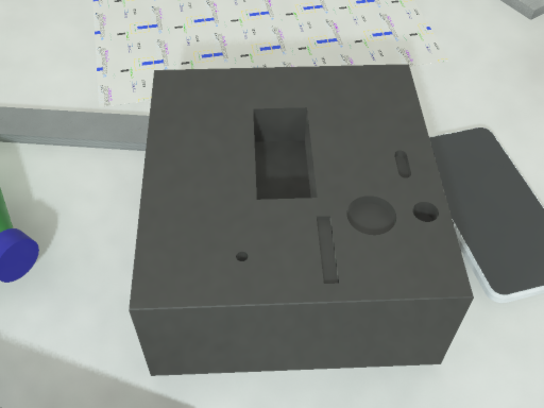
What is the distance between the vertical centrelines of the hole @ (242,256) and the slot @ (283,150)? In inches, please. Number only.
3.1
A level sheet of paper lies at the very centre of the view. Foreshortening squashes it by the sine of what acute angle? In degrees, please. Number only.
51
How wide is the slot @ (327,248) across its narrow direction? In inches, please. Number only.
0.3
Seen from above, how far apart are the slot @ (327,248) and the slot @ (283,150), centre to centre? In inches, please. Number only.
2.9
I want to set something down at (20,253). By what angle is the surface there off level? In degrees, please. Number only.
90
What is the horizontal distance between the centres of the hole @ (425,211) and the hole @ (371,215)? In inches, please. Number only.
1.2
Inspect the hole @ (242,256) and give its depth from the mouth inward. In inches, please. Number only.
0.2
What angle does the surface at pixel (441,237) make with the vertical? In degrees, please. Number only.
90
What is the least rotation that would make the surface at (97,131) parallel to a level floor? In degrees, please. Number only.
0
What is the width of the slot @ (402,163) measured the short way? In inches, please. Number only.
0.3
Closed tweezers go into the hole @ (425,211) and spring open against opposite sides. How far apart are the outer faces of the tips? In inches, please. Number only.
0.6
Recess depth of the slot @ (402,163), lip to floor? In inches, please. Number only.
0.2
